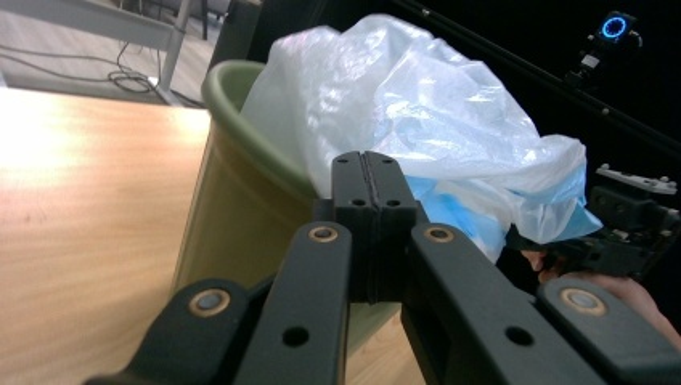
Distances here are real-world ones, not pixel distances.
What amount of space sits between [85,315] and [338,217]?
263 mm

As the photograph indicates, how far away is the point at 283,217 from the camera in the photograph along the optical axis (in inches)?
6.72

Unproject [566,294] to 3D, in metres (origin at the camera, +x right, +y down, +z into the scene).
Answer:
(0.038, 0.017, 0.059)

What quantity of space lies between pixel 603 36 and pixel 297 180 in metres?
1.255

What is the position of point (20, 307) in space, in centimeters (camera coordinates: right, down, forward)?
(-22.0, 7.9, 23.8)

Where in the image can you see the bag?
[418, 103]

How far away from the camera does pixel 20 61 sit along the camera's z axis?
5.256 feet

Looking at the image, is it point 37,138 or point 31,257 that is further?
point 37,138

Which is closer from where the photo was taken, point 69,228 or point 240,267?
point 240,267

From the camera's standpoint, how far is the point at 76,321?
247mm

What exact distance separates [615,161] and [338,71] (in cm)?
119.3

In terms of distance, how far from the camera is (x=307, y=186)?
0.483 ft

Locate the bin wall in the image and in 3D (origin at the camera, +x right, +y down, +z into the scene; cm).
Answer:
(233, 193), at (-5.5, 0.0, 18.1)

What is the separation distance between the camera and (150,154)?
0.452 metres

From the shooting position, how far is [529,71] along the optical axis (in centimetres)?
111.3

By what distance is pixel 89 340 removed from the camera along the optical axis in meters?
0.241

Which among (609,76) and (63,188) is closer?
(63,188)

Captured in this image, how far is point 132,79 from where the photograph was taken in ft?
6.546

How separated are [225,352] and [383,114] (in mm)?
106
